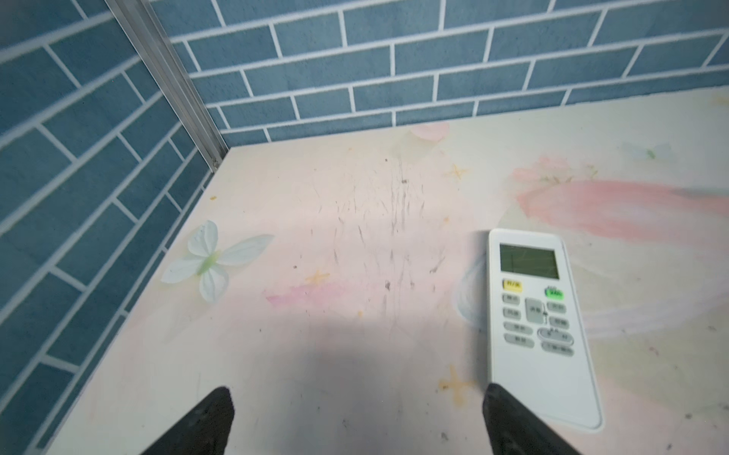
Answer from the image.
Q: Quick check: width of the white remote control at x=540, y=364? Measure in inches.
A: 2.5 in
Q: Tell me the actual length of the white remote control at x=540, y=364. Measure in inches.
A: 5.0 in
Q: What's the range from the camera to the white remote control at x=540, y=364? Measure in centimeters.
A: 15.6 cm
